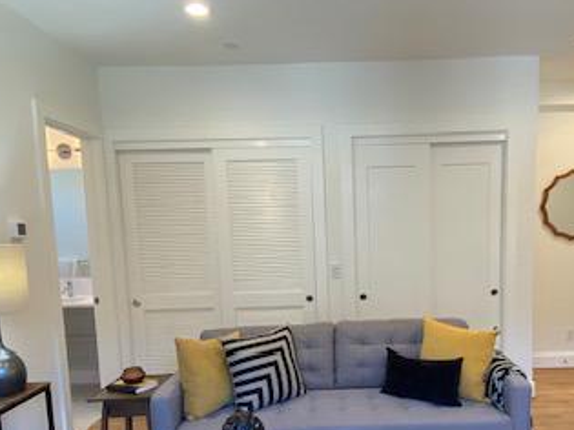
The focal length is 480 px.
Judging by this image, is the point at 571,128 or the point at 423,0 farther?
the point at 571,128

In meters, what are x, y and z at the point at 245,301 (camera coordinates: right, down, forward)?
(-0.31, 0.72, 3.89)

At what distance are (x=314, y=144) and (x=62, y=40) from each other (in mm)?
1763

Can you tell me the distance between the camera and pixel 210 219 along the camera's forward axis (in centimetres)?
394

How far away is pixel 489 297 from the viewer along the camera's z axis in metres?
3.65

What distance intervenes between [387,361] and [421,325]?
33cm

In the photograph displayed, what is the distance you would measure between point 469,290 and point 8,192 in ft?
10.3

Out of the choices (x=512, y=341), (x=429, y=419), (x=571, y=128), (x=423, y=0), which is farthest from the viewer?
(x=571, y=128)

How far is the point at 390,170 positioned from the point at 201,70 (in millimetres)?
1628

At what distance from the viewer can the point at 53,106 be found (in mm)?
3352

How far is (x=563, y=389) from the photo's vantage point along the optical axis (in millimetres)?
3588

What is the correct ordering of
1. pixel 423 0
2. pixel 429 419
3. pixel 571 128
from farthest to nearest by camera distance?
pixel 571 128, pixel 423 0, pixel 429 419

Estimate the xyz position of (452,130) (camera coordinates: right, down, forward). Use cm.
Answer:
(130, -63, 370)

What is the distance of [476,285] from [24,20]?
3459 millimetres

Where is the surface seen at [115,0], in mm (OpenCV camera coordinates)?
(-872, -1101, 2892)

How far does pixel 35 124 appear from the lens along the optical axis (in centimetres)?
311

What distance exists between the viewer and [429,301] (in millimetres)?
3732

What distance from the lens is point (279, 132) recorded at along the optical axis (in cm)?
387

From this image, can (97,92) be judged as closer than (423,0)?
No

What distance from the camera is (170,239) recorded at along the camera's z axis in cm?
399

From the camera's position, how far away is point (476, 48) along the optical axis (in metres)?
3.46

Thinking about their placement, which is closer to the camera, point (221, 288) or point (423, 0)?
point (423, 0)

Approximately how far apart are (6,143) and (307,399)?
84.1 inches
